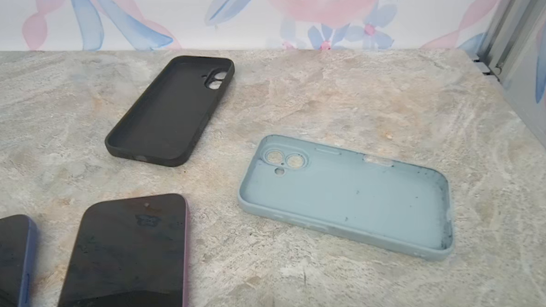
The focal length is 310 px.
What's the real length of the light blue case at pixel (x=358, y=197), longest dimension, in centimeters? About 15.1 centimeters.
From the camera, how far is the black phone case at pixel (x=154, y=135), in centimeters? About 27.0 centimeters.
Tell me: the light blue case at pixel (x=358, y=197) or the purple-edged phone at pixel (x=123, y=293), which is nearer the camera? The purple-edged phone.
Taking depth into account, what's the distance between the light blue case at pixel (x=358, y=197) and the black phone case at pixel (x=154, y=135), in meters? About 0.177 meters.
